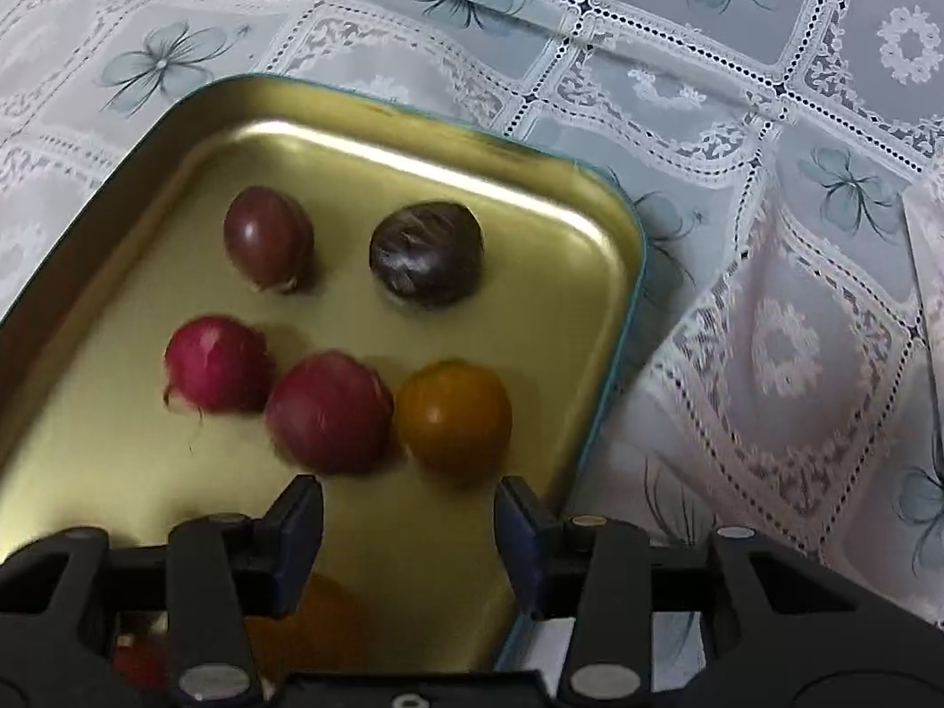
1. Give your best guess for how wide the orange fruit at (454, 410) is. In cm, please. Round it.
4 cm
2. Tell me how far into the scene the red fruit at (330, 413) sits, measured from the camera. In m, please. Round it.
0.20 m
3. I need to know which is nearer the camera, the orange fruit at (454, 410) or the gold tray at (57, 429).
the orange fruit
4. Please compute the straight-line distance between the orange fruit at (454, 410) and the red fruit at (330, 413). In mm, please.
37 mm
